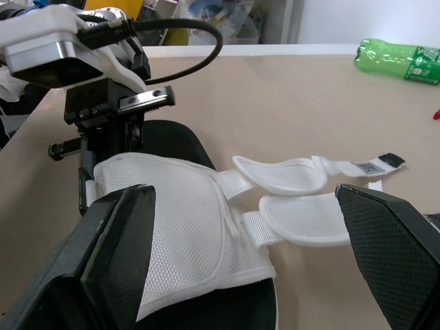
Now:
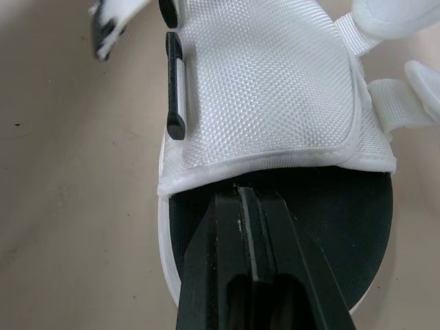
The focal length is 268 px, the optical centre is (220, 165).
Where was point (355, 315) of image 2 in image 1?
out of view
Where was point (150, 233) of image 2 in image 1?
out of view
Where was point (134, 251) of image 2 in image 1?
out of view
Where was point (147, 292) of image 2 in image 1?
out of view
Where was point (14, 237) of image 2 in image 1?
out of view
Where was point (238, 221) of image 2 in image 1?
on the gripper
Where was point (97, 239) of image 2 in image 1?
out of view
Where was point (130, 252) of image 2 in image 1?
out of view
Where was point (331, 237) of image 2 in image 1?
out of view
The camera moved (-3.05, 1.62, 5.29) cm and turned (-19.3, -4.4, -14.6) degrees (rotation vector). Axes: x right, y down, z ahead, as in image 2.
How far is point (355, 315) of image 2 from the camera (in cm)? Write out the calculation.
In image 1: out of view, so can't triangulate
Estimated depth ≈ 10.2 cm
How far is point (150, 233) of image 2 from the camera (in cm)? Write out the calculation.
In image 1: out of view, so can't triangulate
Estimated depth ≈ 10.7 cm
